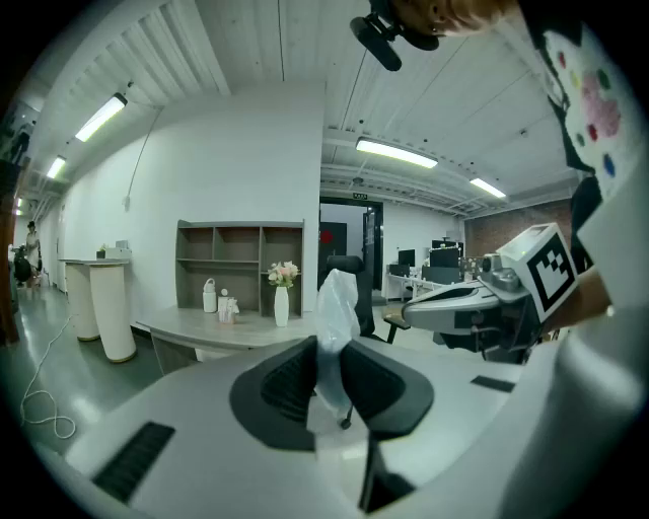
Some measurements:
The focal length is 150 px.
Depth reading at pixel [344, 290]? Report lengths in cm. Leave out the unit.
10
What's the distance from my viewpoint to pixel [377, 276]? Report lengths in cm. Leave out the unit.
375
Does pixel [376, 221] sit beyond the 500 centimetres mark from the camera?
no
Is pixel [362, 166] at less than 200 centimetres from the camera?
no
